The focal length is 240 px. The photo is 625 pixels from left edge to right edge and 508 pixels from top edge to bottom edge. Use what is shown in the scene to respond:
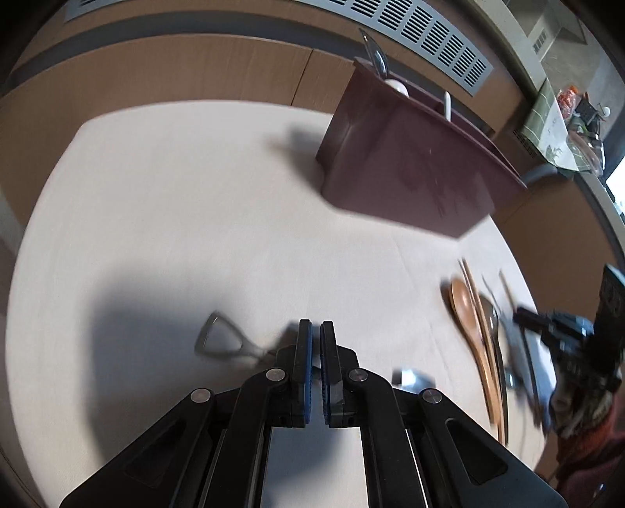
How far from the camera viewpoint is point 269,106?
24.1cm

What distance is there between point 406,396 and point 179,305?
11.1cm

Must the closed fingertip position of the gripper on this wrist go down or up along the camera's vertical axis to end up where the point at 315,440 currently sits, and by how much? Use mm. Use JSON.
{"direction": "down", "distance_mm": 54}

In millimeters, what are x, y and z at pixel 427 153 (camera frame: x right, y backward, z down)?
(77, -137, -75)

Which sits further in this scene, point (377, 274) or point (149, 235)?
point (377, 274)

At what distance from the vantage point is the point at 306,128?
24.0cm

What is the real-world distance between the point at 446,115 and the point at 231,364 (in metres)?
0.25

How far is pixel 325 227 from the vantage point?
0.17m

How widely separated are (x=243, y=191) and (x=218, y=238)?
45 millimetres

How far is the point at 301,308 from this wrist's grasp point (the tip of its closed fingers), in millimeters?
12

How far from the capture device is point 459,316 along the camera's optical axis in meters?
0.17

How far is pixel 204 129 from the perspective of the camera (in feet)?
0.60

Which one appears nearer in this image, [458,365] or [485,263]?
[458,365]

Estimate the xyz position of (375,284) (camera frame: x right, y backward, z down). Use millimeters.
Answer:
(42, -162, 14)

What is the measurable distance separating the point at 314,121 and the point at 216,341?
0.26 meters

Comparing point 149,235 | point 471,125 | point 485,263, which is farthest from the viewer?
point 485,263

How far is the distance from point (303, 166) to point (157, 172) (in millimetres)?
124

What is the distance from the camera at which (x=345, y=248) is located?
0.553 feet

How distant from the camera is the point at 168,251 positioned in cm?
12.1

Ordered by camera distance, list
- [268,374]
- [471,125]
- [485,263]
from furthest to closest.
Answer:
[485,263] → [471,125] → [268,374]

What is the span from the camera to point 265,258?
143 mm

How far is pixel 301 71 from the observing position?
0.21 meters

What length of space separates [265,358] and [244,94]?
277mm

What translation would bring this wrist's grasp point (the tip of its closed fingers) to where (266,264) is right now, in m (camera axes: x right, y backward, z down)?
(-0.028, -0.010, -0.035)

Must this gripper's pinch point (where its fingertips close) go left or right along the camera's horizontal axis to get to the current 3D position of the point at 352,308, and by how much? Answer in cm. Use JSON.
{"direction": "right", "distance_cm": 2.5}

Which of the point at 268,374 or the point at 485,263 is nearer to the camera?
the point at 268,374

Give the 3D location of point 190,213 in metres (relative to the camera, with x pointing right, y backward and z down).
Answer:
(-0.080, -0.139, -0.033)
